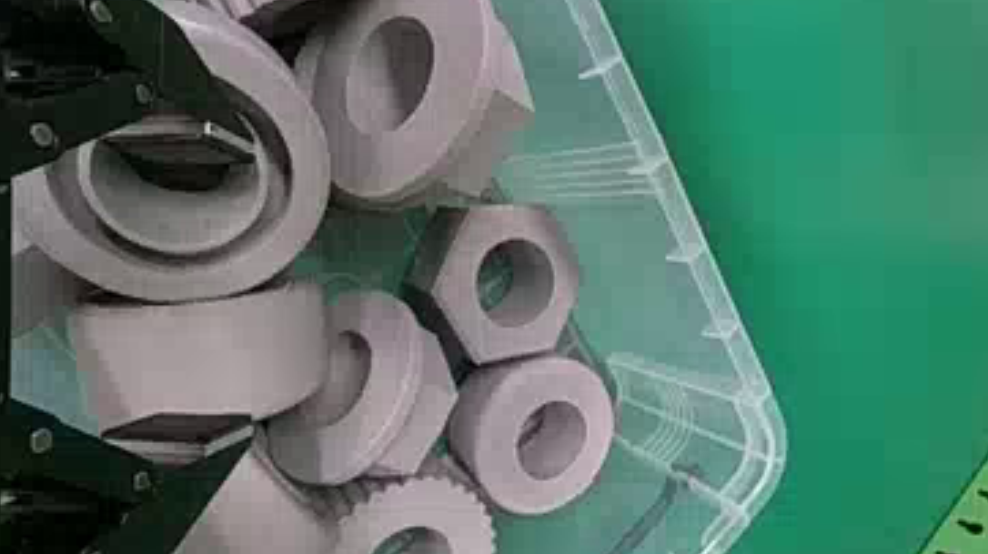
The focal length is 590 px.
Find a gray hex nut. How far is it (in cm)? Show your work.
Pixel: (509, 328)
Endpoints: (410, 283), (577, 283)
Size in the image = 577 - 410 = 167 px
Actual size: about 9.7 cm
Depth = focal length * actual size / size in the image = 590 * 9.7 / 167 = 34.3 cm
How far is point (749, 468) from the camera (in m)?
0.329
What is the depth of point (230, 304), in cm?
22.5
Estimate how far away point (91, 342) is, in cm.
21.5
